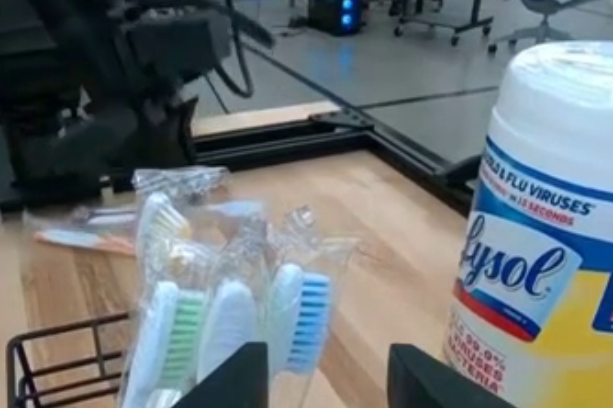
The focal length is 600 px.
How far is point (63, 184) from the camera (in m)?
0.581
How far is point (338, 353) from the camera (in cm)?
41.4
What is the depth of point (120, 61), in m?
0.396
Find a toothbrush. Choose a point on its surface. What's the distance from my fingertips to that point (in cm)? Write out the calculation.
Where the fingertips would meet: at (328, 366), depth ~ 10.9 cm
Toothbrush: at (228, 326), depth ~ 14.7 cm
Forward = object depth - fingertip depth = 14.7 - 10.9 = 3.8 cm
Right of the fingertips ~ -2.1 cm
Down from the fingertips ~ -0.3 cm
Straight-line distance = sqrt(forward**2 + right**2 + down**2) = sqrt(3.8**2 + (-2.1)**2 + (-0.3)**2) = 4.4 cm
